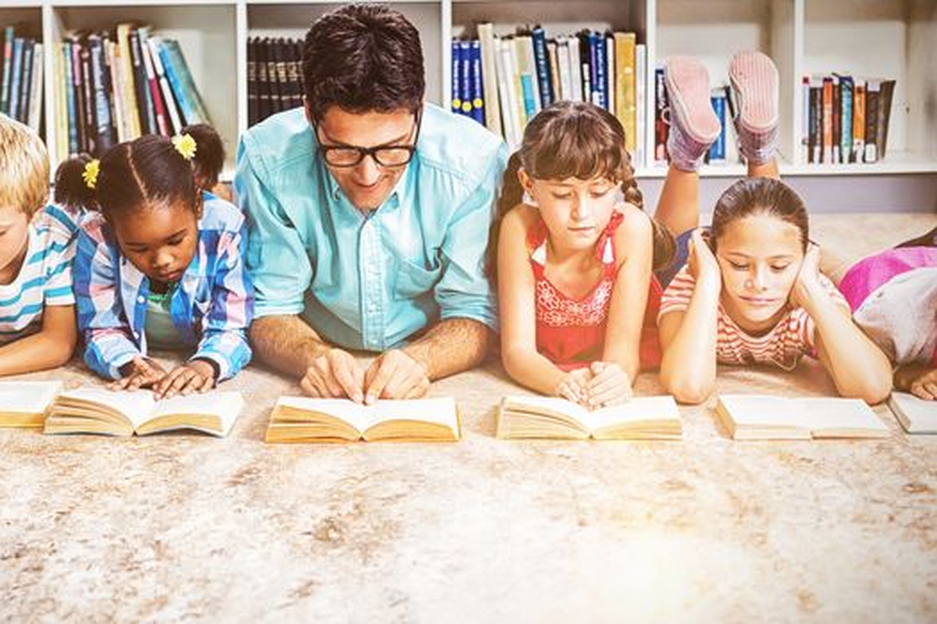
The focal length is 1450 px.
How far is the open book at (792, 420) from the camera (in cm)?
215.2
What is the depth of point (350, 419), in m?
2.184
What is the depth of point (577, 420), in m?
2.162
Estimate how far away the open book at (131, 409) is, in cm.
225.2
